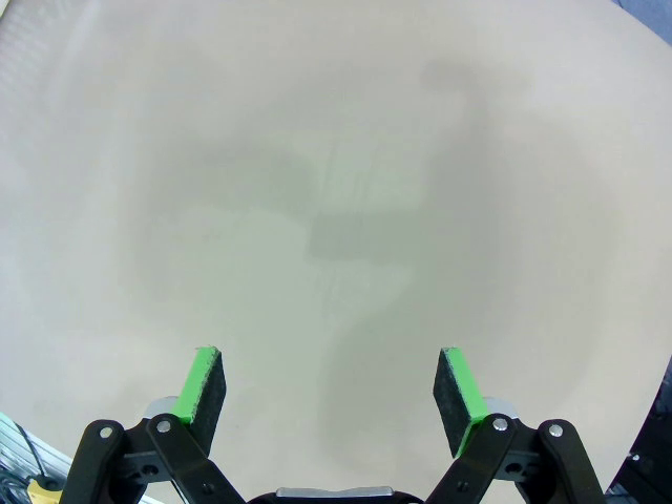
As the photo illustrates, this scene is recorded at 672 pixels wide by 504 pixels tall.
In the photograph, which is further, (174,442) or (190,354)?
(190,354)

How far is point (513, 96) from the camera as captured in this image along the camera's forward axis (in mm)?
252

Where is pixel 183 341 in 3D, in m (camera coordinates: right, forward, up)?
(-0.118, 0.271, -0.063)

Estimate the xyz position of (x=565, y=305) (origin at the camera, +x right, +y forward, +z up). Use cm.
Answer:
(18.5, 26.8, -3.7)

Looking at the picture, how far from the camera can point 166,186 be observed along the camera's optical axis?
0.26 meters

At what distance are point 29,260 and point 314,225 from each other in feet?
0.87

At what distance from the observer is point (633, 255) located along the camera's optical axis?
0.26 meters

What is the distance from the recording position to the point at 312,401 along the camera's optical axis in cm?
27.6

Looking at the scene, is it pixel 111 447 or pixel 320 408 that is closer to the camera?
pixel 111 447

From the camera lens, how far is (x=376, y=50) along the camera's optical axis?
250 millimetres

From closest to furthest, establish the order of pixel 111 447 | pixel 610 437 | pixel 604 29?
pixel 111 447
pixel 604 29
pixel 610 437

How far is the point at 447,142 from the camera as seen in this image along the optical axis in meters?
0.26

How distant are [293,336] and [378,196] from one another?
0.383ft

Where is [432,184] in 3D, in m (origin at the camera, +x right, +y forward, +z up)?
(0.067, 0.259, 0.053)

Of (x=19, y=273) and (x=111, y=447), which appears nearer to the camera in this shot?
(x=111, y=447)

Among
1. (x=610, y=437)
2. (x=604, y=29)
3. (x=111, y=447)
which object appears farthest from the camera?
(x=610, y=437)

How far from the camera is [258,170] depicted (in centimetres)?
25.9

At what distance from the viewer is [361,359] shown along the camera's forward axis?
272 mm

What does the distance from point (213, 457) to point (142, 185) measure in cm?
23.0

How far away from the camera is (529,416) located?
279 mm

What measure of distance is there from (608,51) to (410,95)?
0.21 metres

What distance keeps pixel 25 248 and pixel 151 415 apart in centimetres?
29.7

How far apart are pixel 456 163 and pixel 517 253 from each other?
0.08m
